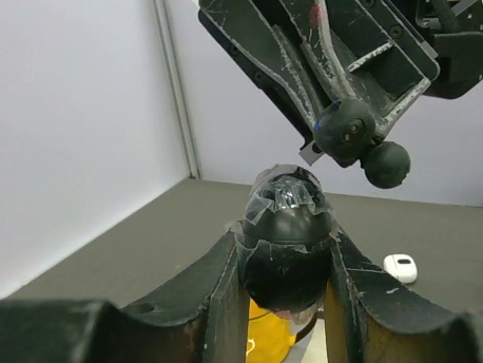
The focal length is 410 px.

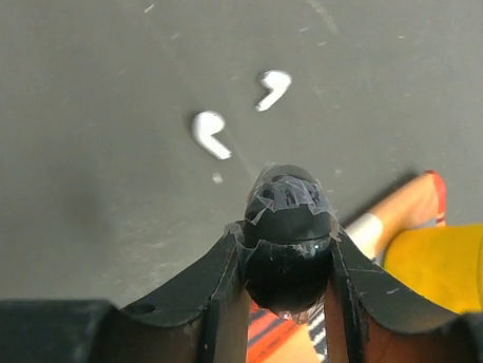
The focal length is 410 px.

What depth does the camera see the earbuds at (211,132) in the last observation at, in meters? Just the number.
0.254
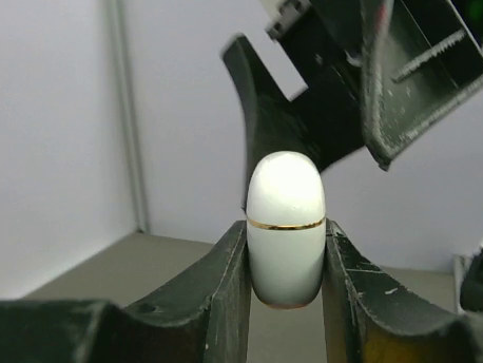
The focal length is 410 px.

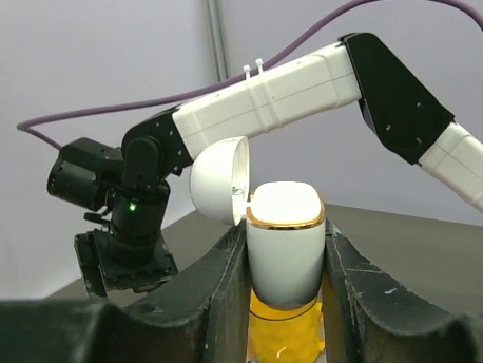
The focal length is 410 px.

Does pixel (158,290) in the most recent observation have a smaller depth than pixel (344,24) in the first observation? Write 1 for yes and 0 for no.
1
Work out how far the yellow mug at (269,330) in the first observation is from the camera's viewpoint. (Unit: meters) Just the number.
0.443
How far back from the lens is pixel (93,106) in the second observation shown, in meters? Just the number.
0.221
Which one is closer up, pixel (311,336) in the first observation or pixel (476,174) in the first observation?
pixel (311,336) in the first observation
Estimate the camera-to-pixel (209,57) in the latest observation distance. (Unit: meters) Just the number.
1.030
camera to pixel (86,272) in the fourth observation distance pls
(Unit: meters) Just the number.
0.510
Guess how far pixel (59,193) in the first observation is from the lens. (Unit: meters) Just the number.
0.803
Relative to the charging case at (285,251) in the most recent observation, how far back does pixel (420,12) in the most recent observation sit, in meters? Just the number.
0.612
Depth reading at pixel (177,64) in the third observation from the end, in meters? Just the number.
0.253
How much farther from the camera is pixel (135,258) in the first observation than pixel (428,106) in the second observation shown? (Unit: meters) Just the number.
0.324
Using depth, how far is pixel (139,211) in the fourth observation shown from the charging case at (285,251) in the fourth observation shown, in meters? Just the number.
0.354
